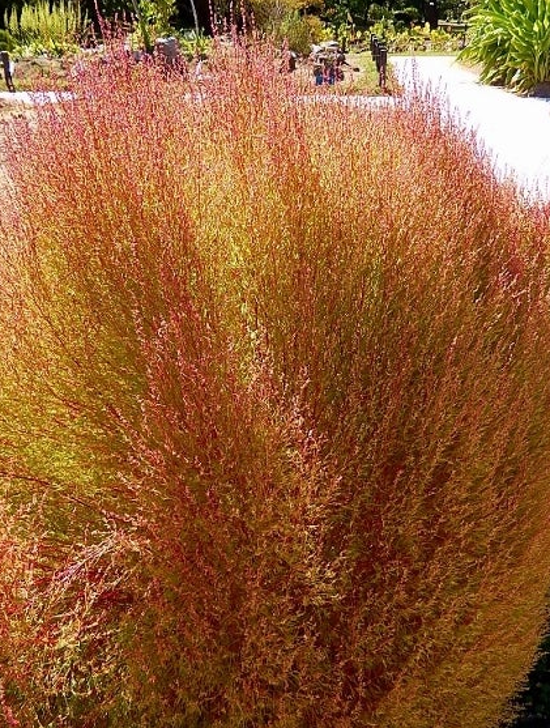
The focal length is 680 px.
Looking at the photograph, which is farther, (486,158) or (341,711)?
(486,158)

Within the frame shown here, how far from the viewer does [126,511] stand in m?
1.55

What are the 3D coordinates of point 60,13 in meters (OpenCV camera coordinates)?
(-4.46, -7.30, 14.32)

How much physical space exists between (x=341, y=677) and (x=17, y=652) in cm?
65

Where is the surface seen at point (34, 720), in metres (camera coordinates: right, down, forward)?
(-0.47, 0.70, 1.33)

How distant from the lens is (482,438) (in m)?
1.68

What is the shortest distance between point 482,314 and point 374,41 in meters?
13.2

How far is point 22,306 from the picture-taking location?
1.76 metres

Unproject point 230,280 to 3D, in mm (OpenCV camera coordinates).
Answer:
(-118, -222, 1804)

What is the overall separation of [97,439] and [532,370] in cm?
117

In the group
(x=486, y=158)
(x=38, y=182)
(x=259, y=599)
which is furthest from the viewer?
(x=486, y=158)

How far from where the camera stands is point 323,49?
1239cm

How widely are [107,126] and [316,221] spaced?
0.68m

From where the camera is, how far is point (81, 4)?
1689 cm

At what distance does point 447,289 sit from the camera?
1.87 meters

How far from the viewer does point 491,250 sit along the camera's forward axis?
2.21m

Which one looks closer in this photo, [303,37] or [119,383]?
[119,383]

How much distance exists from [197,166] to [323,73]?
179 centimetres

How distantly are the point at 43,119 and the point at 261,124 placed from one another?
70 cm

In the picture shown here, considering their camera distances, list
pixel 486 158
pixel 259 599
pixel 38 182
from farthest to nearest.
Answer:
pixel 486 158
pixel 38 182
pixel 259 599

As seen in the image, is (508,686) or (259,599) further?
(508,686)

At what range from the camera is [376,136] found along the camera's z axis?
7.50 ft

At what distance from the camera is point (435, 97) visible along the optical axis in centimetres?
277
